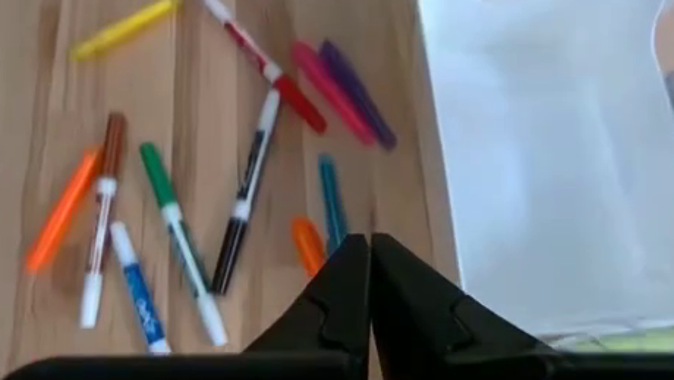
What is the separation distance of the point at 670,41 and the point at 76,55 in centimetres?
42.3

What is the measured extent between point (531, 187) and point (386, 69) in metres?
0.12

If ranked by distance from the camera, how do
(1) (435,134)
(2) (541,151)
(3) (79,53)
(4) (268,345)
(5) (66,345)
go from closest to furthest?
(4) (268,345), (1) (435,134), (5) (66,345), (2) (541,151), (3) (79,53)

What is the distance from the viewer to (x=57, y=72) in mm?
329

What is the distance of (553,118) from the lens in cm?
31.6

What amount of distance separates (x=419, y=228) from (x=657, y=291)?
13.5cm

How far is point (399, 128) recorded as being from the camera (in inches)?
12.47

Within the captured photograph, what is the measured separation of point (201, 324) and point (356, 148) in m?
0.14

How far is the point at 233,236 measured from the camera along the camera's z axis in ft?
0.95

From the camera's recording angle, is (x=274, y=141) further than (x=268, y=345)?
Yes

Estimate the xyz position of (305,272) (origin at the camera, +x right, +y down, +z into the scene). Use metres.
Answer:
(-0.019, 0.050, 0.292)

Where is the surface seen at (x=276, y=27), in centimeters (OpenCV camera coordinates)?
(-4.4, -11.8, 33.9)

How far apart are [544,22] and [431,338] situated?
0.31 m

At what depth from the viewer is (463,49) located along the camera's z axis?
1.077 feet

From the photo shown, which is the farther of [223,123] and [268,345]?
[223,123]

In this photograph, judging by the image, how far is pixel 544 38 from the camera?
1.072 ft

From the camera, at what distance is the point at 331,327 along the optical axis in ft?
0.21

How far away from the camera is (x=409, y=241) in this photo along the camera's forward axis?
0.973 feet

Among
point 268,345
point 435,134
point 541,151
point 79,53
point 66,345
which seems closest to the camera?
point 268,345

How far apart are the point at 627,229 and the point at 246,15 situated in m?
0.29

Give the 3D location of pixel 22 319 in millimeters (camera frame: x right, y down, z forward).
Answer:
(-190, 78, 284)

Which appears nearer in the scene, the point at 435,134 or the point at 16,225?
the point at 435,134

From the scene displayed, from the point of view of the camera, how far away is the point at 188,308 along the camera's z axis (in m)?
0.29
